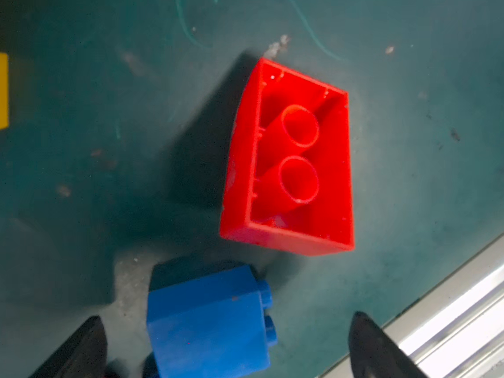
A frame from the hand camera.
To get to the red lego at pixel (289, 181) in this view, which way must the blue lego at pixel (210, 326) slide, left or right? Right.
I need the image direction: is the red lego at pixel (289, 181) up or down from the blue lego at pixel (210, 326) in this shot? Up.
